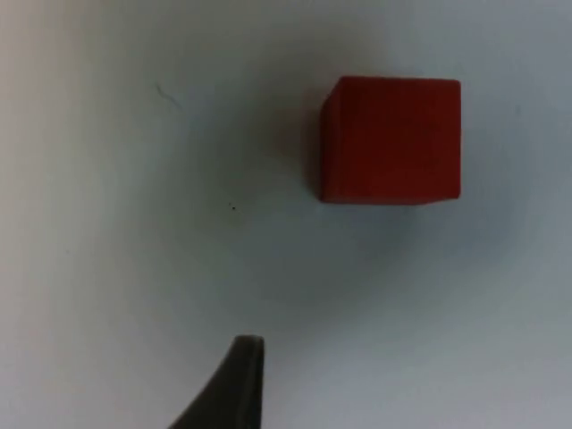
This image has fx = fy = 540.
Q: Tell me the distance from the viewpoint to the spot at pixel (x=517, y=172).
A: I'd say 26.8 centimetres.
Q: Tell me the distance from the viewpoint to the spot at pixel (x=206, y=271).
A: I'd say 25.1 centimetres.
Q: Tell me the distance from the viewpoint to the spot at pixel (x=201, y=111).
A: I'd say 25.5 centimetres.
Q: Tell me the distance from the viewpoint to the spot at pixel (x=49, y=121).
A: I'd say 24.9 centimetres.
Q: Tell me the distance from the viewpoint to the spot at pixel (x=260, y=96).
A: I'd say 25.8 centimetres.
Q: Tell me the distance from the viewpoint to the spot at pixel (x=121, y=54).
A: I'd say 25.4 centimetres.
